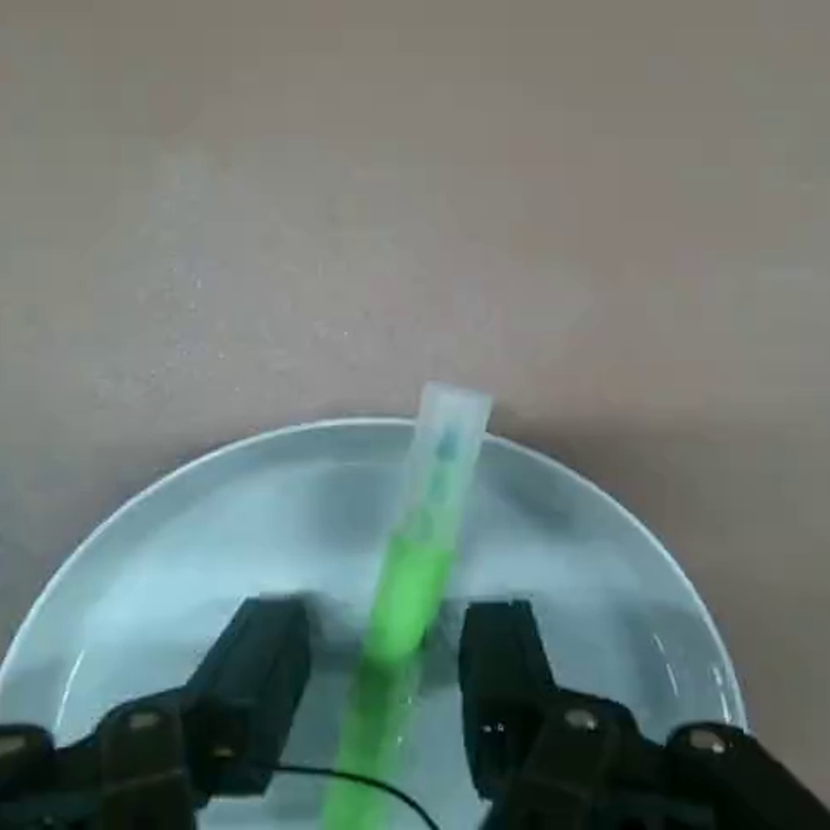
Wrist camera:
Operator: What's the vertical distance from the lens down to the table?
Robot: 18.1 centimetres.
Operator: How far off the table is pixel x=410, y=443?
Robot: 1.5 centimetres.
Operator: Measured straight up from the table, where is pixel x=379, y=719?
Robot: 1.5 centimetres.
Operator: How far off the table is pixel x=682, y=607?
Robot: 1.5 centimetres.
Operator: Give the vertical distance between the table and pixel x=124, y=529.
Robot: 1.9 centimetres.
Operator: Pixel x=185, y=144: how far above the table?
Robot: 0.0 centimetres.
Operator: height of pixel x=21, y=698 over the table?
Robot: 1.7 centimetres.
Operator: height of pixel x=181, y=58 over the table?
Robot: 0.0 centimetres.
